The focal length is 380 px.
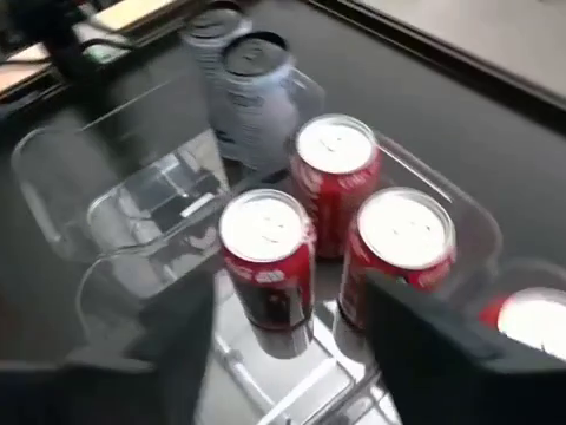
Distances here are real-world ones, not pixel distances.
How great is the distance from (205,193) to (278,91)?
168mm

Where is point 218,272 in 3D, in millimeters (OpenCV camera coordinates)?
(-62, 57, 364)

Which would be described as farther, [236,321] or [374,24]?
[374,24]

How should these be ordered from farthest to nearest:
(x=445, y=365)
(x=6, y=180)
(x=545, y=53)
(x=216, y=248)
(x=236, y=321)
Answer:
1. (x=545, y=53)
2. (x=6, y=180)
3. (x=216, y=248)
4. (x=236, y=321)
5. (x=445, y=365)

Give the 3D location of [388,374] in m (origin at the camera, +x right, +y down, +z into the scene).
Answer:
(0.024, 0.038, 0.091)

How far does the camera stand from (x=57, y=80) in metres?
0.533

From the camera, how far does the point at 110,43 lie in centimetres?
56.2

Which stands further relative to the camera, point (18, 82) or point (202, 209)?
point (18, 82)

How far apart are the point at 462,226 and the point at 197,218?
265 millimetres

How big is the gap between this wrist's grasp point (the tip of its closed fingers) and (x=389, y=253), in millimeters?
133

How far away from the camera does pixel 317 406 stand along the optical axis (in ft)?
0.979

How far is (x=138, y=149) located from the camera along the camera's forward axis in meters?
0.465

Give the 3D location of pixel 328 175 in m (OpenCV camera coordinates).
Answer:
(0.030, -0.025, 0.266)

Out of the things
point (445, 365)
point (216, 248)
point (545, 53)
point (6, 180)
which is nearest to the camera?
point (445, 365)

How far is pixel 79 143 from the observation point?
47.8 cm

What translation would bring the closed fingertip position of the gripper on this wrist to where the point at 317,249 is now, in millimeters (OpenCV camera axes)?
(28, 14, 235)

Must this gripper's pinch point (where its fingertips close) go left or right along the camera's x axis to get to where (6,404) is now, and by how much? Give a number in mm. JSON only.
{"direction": "left", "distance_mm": 28}

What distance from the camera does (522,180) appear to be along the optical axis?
0.408 meters

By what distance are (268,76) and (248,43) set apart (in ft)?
0.145

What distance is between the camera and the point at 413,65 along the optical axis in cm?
51.9

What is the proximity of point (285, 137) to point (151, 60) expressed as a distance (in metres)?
0.352

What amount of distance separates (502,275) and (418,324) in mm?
323

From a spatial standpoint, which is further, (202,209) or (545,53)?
(545,53)

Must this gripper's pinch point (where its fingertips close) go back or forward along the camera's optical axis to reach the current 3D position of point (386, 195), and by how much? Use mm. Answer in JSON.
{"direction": "forward", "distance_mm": 140}

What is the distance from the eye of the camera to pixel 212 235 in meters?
0.390

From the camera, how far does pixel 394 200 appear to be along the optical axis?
24.7 centimetres

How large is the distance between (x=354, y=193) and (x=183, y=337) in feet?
0.713
